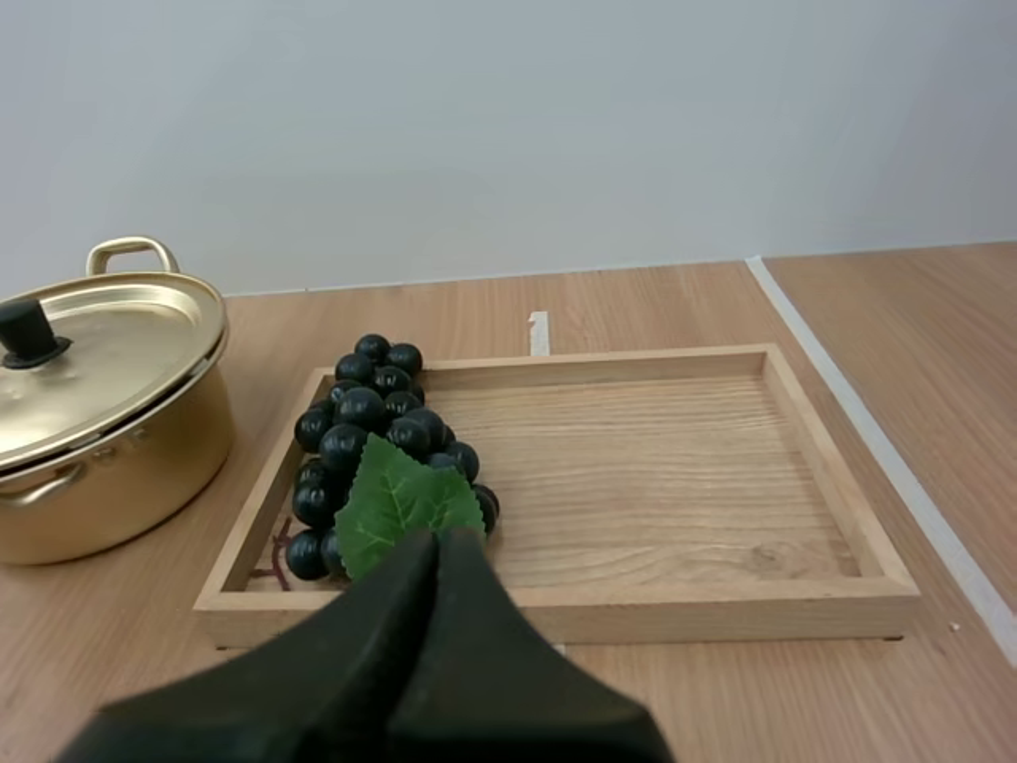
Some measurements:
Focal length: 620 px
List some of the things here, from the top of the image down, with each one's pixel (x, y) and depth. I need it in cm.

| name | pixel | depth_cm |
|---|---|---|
| gold metal pot | [115, 412] | 25.2 |
| wooden tray | [696, 493] | 27.6 |

